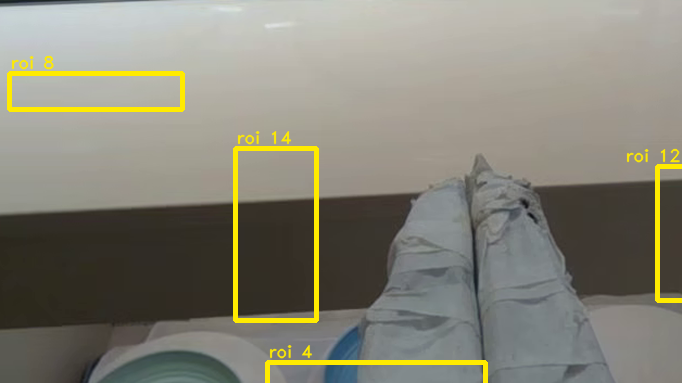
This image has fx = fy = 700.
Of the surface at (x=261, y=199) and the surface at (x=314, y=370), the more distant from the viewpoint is the surface at (x=314, y=370).
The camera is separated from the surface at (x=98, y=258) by 15.6 inches.
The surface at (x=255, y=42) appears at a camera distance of 20.4 inches.
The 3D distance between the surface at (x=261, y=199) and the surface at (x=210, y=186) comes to 1.2 inches.
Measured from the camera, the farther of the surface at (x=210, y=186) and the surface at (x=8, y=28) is the surface at (x=8, y=28).
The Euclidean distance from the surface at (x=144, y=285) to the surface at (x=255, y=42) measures 7.9 inches.
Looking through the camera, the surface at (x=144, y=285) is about 16.1 inches away.
